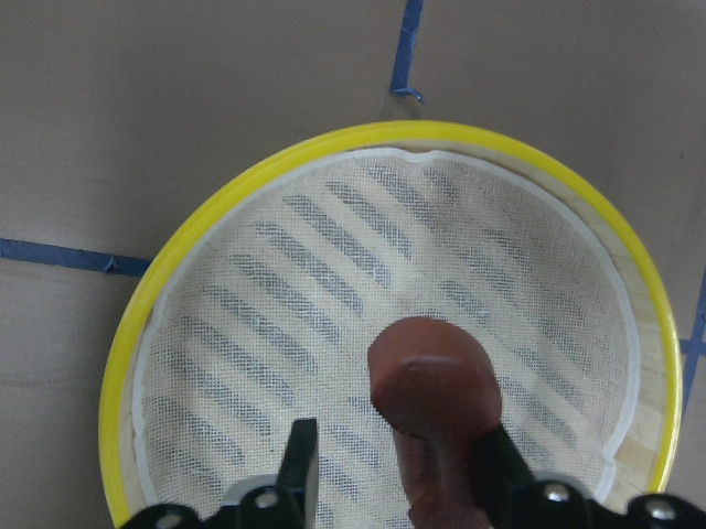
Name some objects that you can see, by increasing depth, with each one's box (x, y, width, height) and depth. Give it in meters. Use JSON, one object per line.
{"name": "white mesh cloth", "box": [132, 149, 507, 380], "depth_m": 0.205}
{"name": "blue tape", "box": [0, 238, 150, 39], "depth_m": 0.261}
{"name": "blue tape", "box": [389, 0, 36, 102], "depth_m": 0.292}

